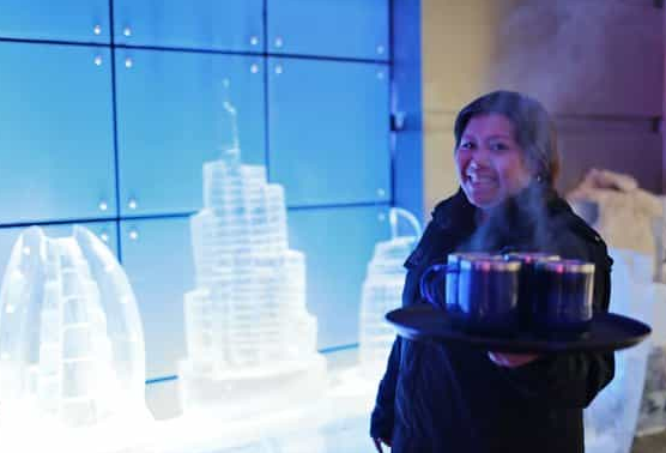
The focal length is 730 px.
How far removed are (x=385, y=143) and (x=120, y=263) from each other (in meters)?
1.42

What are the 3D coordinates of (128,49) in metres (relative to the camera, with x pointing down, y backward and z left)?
(-0.70, -2.88, 0.81)

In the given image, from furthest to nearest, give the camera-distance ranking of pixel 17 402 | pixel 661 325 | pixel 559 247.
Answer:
1. pixel 661 325
2. pixel 17 402
3. pixel 559 247

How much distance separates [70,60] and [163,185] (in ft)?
1.95

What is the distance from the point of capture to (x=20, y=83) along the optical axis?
268 centimetres

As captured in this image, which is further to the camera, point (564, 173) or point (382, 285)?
point (564, 173)

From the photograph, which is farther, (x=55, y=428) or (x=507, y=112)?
(x=55, y=428)

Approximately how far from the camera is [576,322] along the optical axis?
3.93 ft

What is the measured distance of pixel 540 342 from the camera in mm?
1132

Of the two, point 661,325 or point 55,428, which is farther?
point 661,325

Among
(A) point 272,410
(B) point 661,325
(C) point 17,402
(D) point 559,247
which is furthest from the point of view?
(B) point 661,325

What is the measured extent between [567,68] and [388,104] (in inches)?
41.9

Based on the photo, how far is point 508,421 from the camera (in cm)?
146

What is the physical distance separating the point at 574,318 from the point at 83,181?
2.13 meters

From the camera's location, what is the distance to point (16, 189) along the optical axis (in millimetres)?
2687

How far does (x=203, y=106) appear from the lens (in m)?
3.06

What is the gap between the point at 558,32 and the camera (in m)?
3.81

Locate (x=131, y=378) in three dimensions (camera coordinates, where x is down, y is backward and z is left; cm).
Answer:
(54, -259, 72)

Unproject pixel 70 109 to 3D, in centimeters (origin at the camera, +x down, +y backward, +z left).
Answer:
(-45, -277, 100)

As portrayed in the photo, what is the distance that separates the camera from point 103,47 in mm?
2824

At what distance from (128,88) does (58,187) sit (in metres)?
0.48

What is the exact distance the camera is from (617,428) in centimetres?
321

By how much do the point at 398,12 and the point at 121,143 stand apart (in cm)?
150
